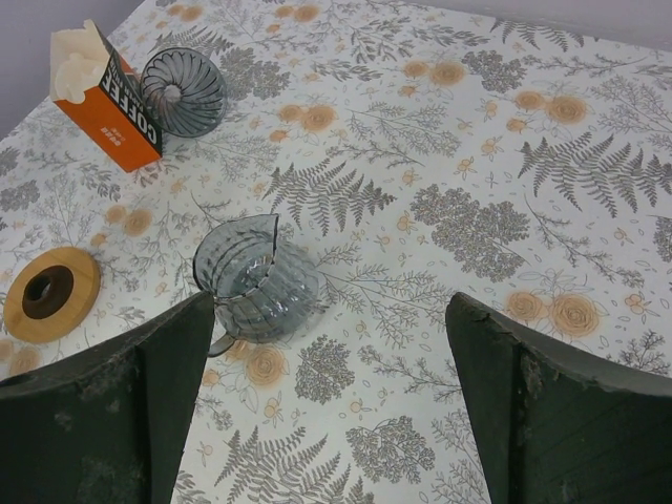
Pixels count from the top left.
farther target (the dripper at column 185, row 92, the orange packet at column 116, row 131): the dripper
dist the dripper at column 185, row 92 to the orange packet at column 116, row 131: 13.1 centimetres
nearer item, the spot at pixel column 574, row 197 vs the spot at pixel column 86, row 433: the spot at pixel column 86, row 433
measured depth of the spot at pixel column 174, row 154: 55.7 centimetres
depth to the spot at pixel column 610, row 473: 6.6 centimetres
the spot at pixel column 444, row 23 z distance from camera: 55.4 centimetres
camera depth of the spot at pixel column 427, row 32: 55.4 centimetres
